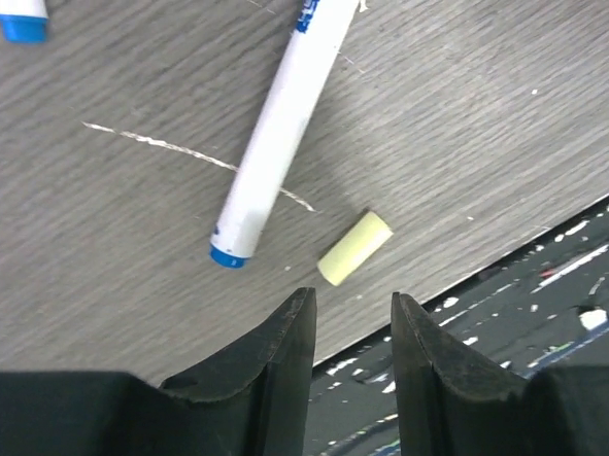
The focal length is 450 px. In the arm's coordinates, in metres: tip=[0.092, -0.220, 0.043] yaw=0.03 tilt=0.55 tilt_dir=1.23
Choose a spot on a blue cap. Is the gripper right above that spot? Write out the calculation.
Blue cap: at (25, 30)
Where the gripper would land: (335, 271)
Error right in the image ~ -0.088 m
Error up in the image ~ 0.084 m
Image right, in the arm's axes = (cos(yaw), sin(yaw)) = (cos(0.03), sin(0.03)) = (1.000, 0.030)
Image up, in the arm's axes = (-sin(yaw), cos(yaw)) = (-0.030, 1.000)
Move = error right * image right + error up * image up = -0.088 * (1.000, 0.030) + 0.084 * (-0.030, 1.000) = (-0.091, 0.081) m
New position = tip + move = (0.092, -0.220) + (-0.091, 0.081) = (0.001, -0.139) m
Length of the move = sqrt((-0.091)**2 + 0.081**2) = 0.122 m
Lined up (within 0.02 m)? 0.122 >= 0.02, so no
